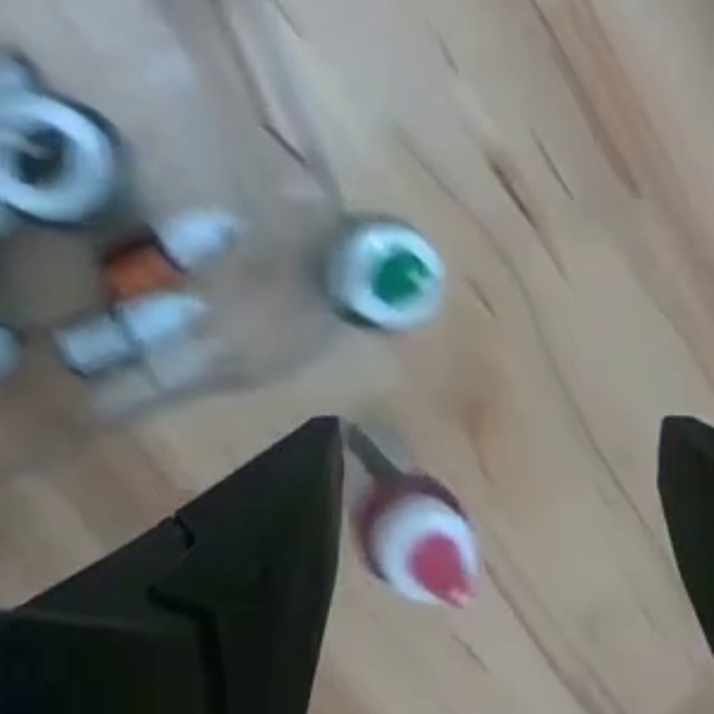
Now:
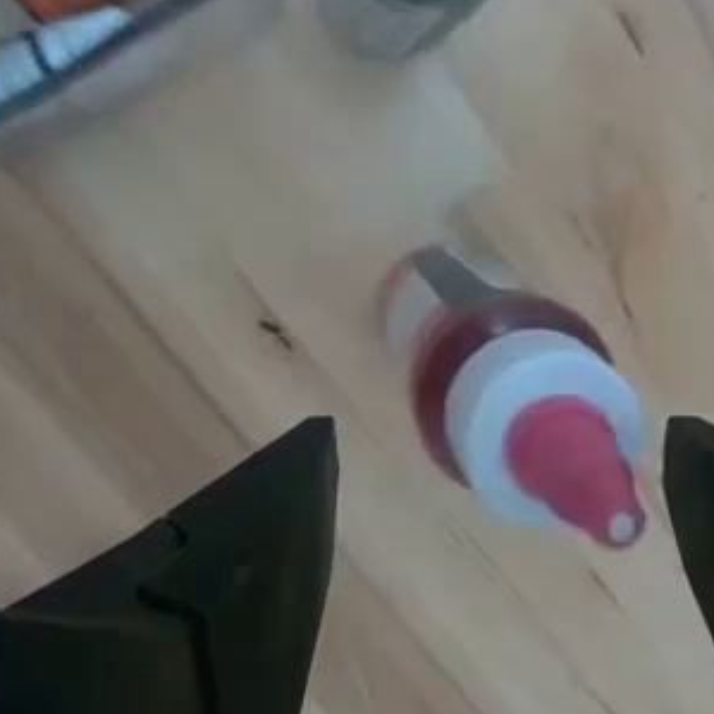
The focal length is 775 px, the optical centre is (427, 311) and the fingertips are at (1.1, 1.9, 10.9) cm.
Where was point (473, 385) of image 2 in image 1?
[388, 527]
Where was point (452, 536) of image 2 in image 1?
[363, 619]
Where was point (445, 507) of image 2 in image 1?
[369, 599]
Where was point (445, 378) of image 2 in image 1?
[373, 522]
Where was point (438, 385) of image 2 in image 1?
[369, 526]
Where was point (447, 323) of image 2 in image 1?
[372, 492]
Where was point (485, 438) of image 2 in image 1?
[395, 555]
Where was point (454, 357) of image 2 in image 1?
[378, 509]
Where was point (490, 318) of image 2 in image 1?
[396, 486]
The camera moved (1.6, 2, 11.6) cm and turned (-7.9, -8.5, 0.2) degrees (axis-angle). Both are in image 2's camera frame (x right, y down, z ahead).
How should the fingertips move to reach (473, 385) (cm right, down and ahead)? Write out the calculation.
In image 1: (388, 527)
Lens distortion: small, but the point shifts too little to triangulate reliably
Depth ≈ 11.6 cm
Right of the camera = (x - centre x) * depth / focal length = (473 - 427) * 11.6 / 775 = 0.7 cm
Down from the camera = (y - centre y) * depth / focal length = (385 - 311) * 11.6 / 775 = 1.1 cm
From the fingertips = (right, down, depth) - fingertips = (0.7, 1.1, 11.6) - (1.1, 1.9, 10.9) = (-0.4, -0.8, 0.7) cm
Between the fingers? maybe
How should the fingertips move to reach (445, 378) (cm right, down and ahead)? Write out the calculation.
In image 1: (373, 522)
Lens distortion: small
Without the rotation = (373, 522) rotated by (7.9, 8.5, -0.2) degrees = (489, 411)
Shift in x = 489 - 445 = 44 px
Pixels from centre = 489 - 427 = 62 px
Depth = (focal length * move right - pixels from centre * move ahead) / shift = (775 * 1.6 - 62 * 11.6) / 44 = (1240 - 719.2) / 44 = 520.8 / 44 = 11.8 cm
Right of the camera = (x - centre x) * depth / focal length = (445 - 427) * 11.8 / 775 = 0.3 cm
Down from the camera = (y - centre y) * depth / focal length = (378 - 311) * 11.8 / 775 = 1.0 cm
From the fingertips = (right, down, depth) - fingertips = (0.3, 1.0, 11.8) - (1.1, 1.9, 10.9) = (-0.8, -0.9, 0.9) cm
Between the fingers? maybe
